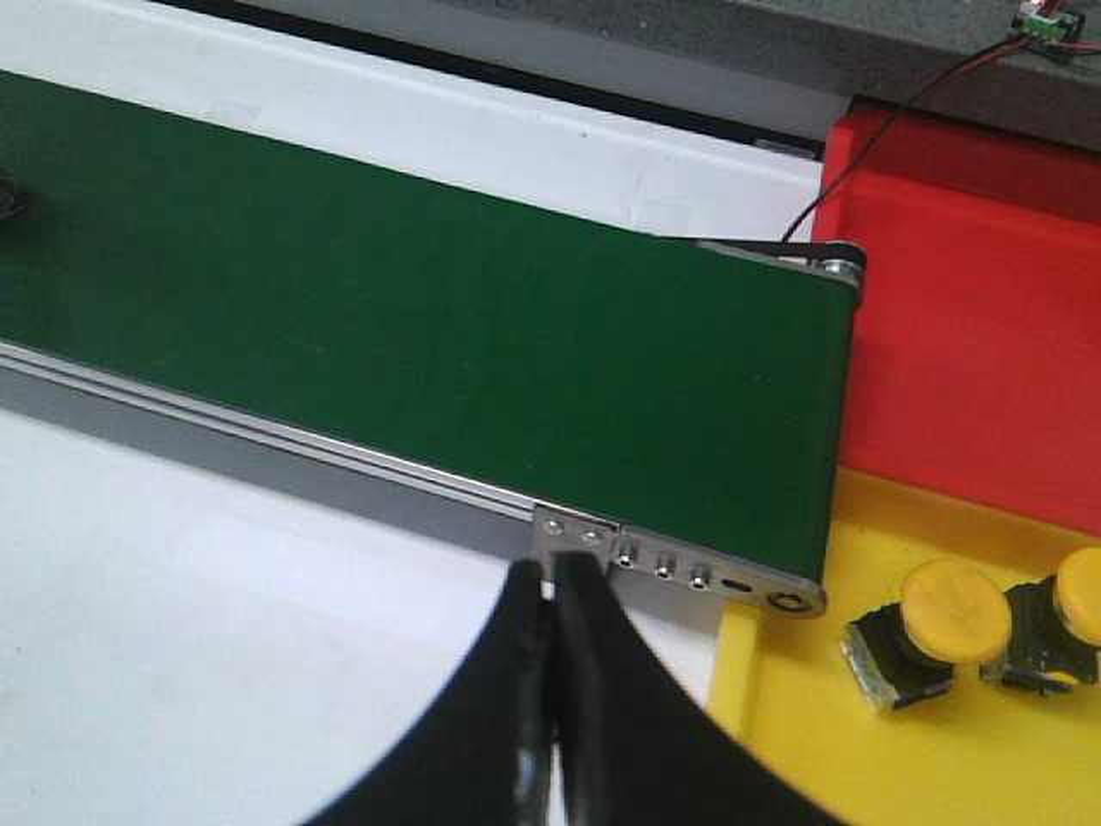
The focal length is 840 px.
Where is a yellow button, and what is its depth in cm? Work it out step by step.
Pixel: (957, 618)
Edges: (902, 611), (1008, 611)
Size in pixels = 1008 − 902 = 106 px
Actual size ≈ 3.7 cm
Depth = focal length × actual size ÷ size in pixels = 840 × 3.7 ÷ 106 = 29.3 cm
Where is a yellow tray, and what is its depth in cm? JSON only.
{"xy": [984, 752], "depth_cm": 34.8}
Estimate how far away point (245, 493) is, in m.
0.397
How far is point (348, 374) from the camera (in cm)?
35.1
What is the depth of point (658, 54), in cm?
51.3
